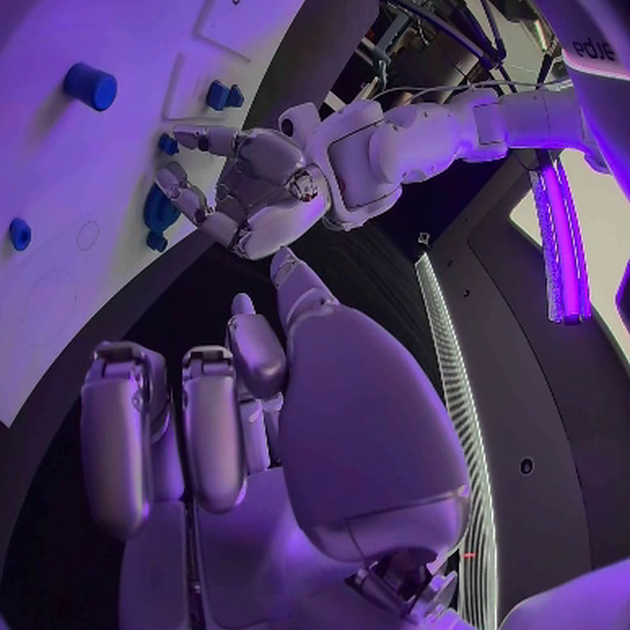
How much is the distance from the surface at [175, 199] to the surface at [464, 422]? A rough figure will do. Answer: That's roughly 1.86 m.
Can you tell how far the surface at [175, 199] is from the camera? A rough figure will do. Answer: That's 0.17 m.
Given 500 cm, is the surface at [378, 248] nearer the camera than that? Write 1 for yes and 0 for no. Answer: 1
